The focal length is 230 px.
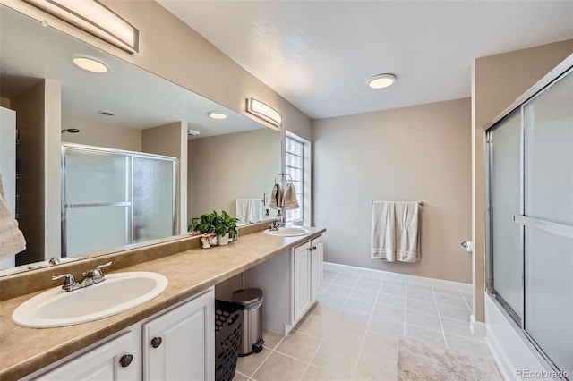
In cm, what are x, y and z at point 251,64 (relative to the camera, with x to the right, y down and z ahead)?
(-32, -115, 209)

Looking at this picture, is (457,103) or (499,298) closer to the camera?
(499,298)

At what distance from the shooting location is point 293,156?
346 centimetres

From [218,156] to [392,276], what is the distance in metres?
2.78

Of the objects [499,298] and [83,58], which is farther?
[499,298]

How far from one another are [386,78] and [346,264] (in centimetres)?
253

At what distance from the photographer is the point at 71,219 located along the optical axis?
112 centimetres

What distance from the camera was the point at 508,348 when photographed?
1516 mm

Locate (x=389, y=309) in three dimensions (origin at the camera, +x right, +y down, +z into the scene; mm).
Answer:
(1081, 1240, 2395)

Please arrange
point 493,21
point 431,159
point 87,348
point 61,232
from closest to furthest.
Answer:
point 87,348 → point 61,232 → point 493,21 → point 431,159

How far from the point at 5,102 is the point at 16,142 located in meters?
0.16

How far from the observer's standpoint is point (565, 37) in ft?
5.60

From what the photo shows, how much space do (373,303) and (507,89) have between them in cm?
233

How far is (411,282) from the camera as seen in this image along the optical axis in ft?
9.97

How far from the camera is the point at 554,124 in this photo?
4.08 ft

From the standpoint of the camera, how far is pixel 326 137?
3.59 m

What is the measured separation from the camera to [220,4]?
56.6 inches

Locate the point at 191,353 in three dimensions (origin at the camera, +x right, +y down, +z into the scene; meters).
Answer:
(-0.43, 0.74, 1.04)

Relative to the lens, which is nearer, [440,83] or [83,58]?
[83,58]

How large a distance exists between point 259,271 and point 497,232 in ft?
6.46

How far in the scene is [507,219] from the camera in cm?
168

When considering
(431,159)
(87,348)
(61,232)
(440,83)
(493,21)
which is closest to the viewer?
(87,348)

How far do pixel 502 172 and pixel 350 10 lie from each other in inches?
63.8
